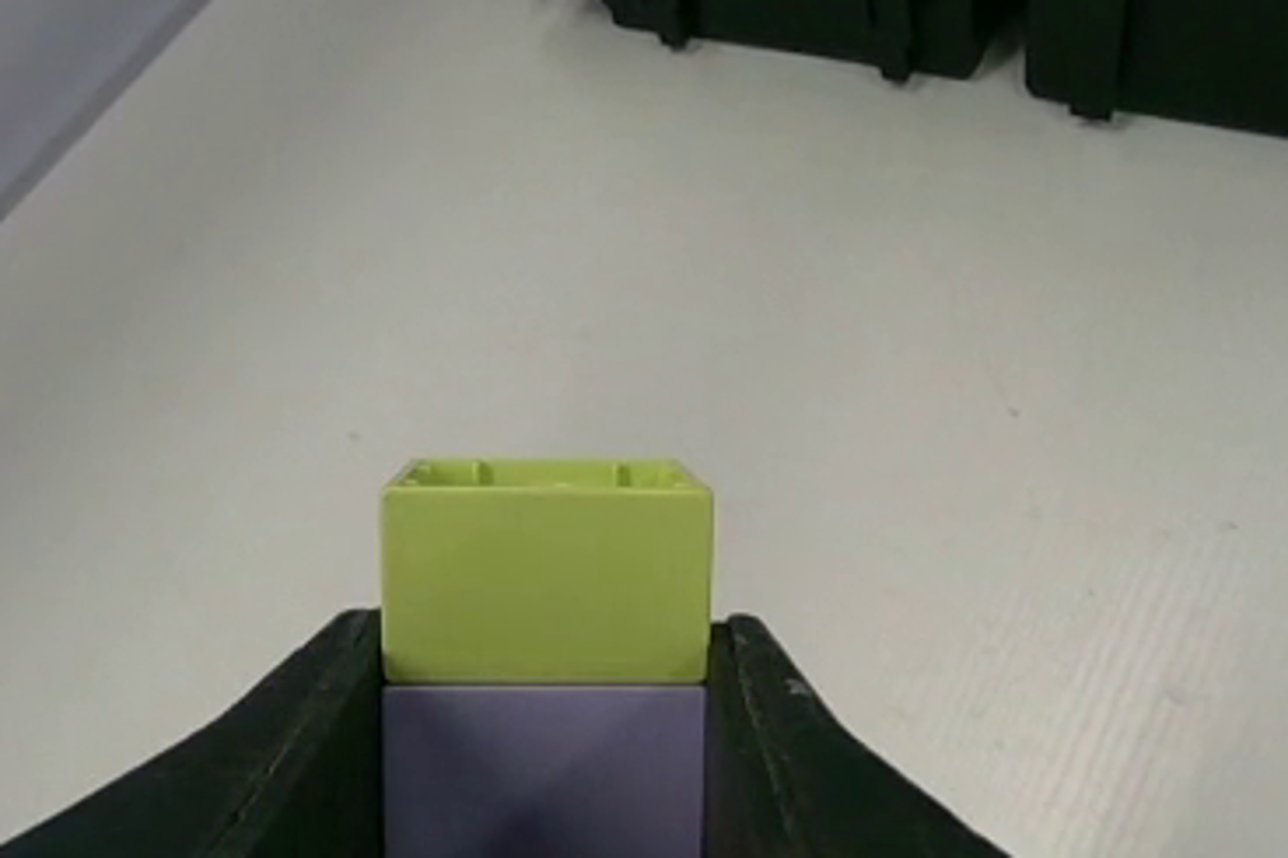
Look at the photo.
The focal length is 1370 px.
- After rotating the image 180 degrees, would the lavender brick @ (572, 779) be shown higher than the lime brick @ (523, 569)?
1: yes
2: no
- 1
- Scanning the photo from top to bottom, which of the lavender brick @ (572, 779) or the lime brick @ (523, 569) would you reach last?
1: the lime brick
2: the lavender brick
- 2
